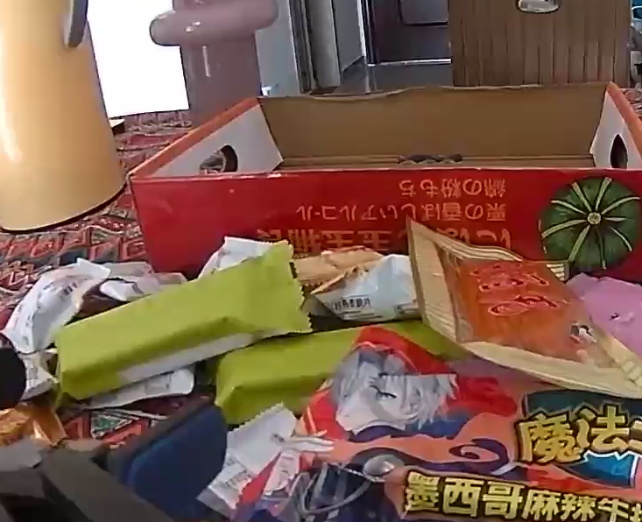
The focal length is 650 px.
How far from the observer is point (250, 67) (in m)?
0.714

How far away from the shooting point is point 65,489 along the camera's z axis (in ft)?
0.245

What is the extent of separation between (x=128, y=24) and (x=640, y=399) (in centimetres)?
323.4

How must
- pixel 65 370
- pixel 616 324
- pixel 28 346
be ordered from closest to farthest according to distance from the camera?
pixel 616 324
pixel 65 370
pixel 28 346

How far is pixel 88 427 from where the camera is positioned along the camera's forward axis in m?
0.308

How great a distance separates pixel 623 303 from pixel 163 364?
0.753 ft

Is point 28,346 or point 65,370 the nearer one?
point 65,370

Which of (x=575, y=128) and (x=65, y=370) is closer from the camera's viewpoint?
(x=65, y=370)

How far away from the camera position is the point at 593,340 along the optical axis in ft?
0.720

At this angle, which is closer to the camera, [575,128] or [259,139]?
[575,128]

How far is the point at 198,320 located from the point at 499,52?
3.731 feet

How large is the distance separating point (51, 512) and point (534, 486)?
5.39 inches

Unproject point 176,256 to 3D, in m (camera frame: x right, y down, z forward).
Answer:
(-0.097, -0.003, 0.427)

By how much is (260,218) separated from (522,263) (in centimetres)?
16.2

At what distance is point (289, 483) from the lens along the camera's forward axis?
20.0 cm

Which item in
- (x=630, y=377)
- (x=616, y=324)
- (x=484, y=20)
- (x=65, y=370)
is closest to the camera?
(x=630, y=377)

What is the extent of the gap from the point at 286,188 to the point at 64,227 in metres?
0.290

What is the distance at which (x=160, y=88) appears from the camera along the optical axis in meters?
3.129

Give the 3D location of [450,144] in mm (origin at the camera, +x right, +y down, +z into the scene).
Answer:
(114, -104, 567)

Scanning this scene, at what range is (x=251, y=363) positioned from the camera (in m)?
0.300

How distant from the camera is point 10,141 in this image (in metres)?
0.543

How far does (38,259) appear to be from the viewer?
20.14 inches

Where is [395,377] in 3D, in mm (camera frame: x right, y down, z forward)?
(26, 41, 226)
